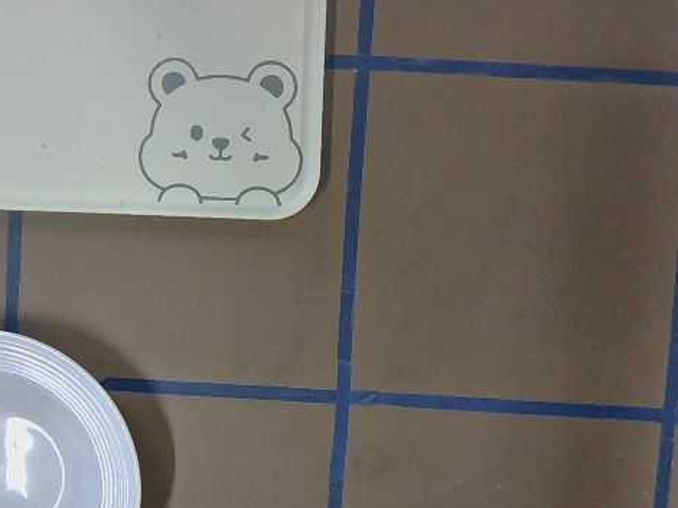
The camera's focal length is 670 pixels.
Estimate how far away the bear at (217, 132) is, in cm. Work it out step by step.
Real span: about 10.2 cm
Endpoints: (149, 132), (292, 132)
Span in pixels = 292 - 149 = 143 px
Depth = focal length * real span / span in pixels = 670 * 10.2 / 143 = 47.8 cm
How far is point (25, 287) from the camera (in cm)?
49.2
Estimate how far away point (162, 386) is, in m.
0.49
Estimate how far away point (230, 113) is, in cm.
47.7
